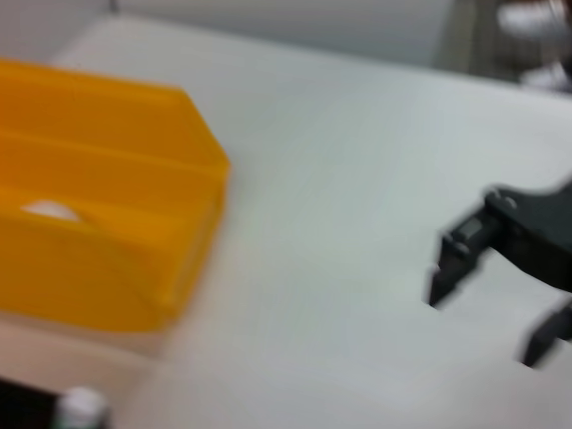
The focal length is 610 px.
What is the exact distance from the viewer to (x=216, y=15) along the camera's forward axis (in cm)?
74.2

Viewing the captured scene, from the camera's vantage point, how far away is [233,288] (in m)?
0.456

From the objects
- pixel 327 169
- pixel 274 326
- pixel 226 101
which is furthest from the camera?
pixel 226 101

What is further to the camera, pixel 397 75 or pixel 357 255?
pixel 397 75

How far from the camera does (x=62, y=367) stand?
0.394 metres

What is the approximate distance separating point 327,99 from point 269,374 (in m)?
0.357

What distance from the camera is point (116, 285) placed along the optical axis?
358 mm

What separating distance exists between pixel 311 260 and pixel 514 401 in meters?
0.174

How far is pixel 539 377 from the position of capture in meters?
0.410

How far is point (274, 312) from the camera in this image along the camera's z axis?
1.440 ft

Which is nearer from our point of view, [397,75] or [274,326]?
[274,326]

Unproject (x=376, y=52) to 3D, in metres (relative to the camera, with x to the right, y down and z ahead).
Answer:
(0.109, -0.198, 0.749)

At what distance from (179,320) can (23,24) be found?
0.331 meters

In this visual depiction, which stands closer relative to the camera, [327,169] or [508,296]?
[508,296]

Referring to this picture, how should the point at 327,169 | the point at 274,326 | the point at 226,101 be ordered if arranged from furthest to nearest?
the point at 226,101, the point at 327,169, the point at 274,326

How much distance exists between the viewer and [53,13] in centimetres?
60.6

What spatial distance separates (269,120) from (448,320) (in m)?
0.286

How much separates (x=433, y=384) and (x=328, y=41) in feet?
1.563

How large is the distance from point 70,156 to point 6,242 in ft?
0.435

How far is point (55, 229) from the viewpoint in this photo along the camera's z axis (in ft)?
1.080

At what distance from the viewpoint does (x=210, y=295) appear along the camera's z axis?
1.473 feet

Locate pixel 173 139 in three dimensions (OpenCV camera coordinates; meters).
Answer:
(-0.081, -0.054, 0.440)

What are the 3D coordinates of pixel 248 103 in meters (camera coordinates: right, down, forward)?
(-0.040, -0.119, 0.649)
